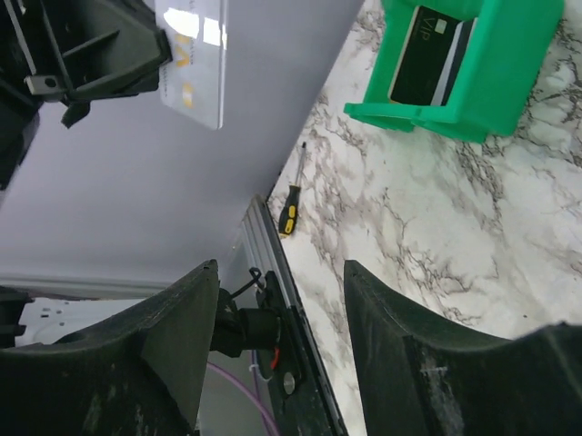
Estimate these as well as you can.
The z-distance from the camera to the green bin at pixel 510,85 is 25.8 cm.
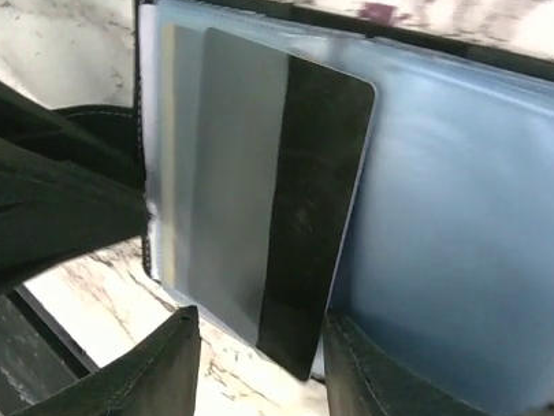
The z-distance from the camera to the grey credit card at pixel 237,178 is 15.0 cm.
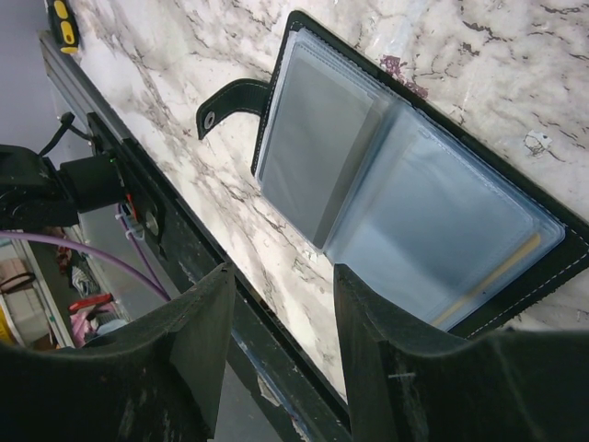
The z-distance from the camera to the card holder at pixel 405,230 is 15.4 cm.
